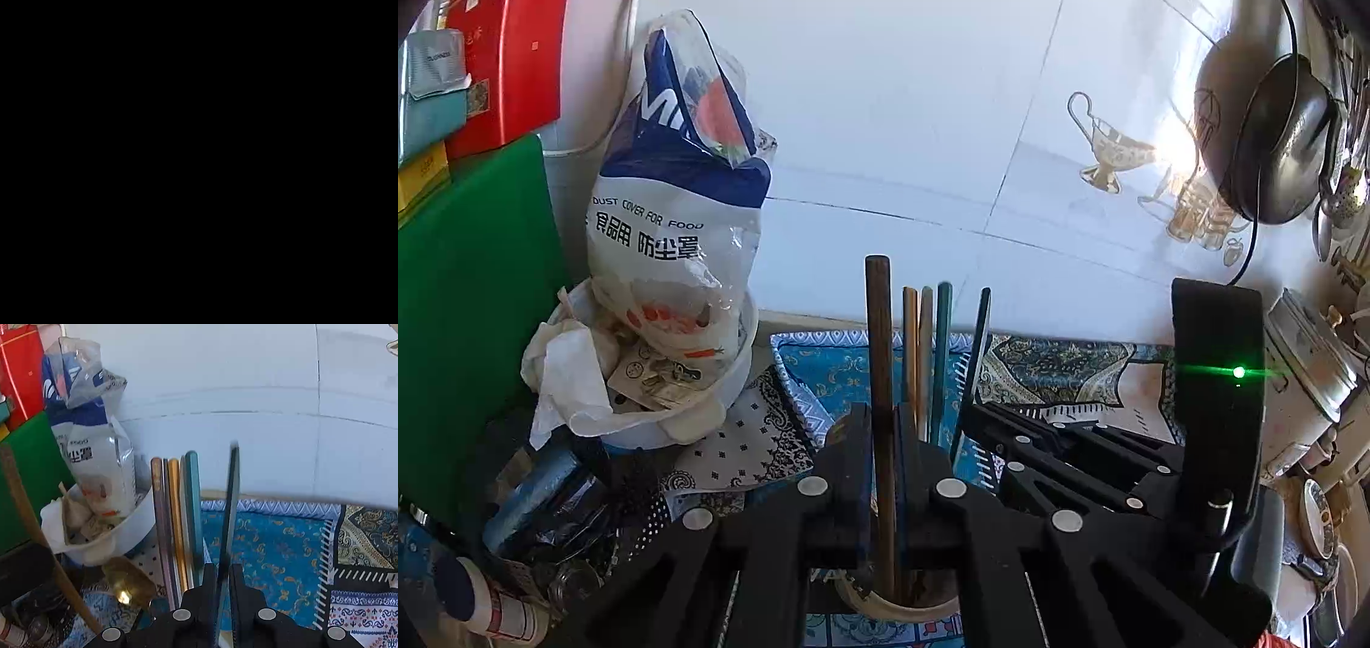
Query: In terms of distance from the camera, does the golden spoon at (128, 584) exceed the white bowl at (131, 537)?
Result: Nope
Query: In terms of distance from the camera, does the dark teal chopstick at (230, 508) exceed point (130, 520)?
Result: Nope
Query: In terms of distance from the camera, does point (375, 375) exceed the patterned blue cloth at (279, 551)?
Result: Nope
Query: In terms of distance from the camera, does point (179, 364) exceed point (212, 569)?
Result: Yep
Query: In terms of distance from the camera, does point (141, 454) exceed point (180, 486)?
Result: Yep
Query: Distance from camera to point (67, 455): does it exceed 100 mm?
Result: Yep
